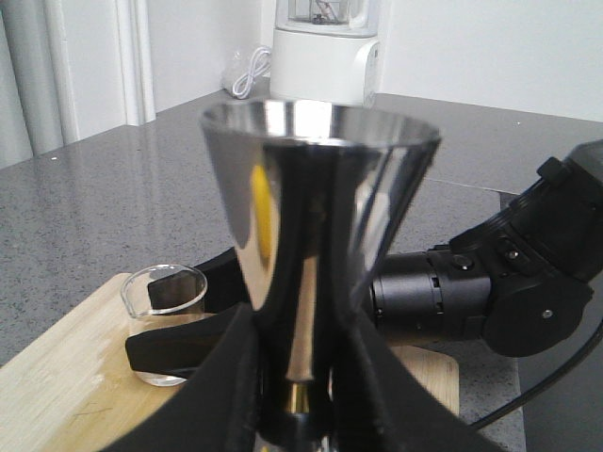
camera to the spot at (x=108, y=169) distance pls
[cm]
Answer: 63.2 cm.
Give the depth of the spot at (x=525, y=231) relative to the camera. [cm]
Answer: 26.9 cm.
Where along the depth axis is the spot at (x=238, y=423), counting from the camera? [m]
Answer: 0.065 m.
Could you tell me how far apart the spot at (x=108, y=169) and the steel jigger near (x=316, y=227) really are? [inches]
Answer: 24.3 in.
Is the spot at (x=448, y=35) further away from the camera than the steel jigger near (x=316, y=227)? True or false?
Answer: True.
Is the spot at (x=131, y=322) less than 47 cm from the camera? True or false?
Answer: True.
